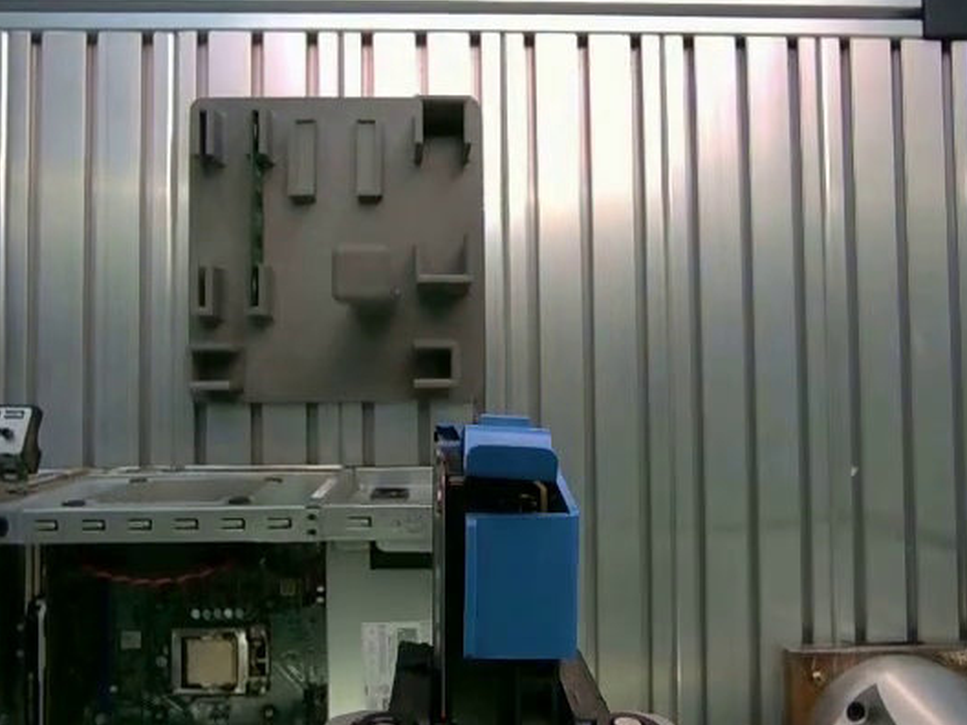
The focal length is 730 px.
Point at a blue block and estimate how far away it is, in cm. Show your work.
Position in the image: (519, 555)
Edge pixels: (466, 568), (577, 568)
Size in pixels = 577 − 466 = 111 px
Actual size ≈ 1.9 cm
Distance = focal length × actual size ÷ size in pixels = 730 × 1.9 ÷ 111 = 12.5 cm
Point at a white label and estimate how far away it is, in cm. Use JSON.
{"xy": [381, 634], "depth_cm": 35.8}
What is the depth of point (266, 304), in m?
0.490
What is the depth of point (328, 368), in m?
0.510
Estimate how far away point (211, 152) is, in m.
0.490
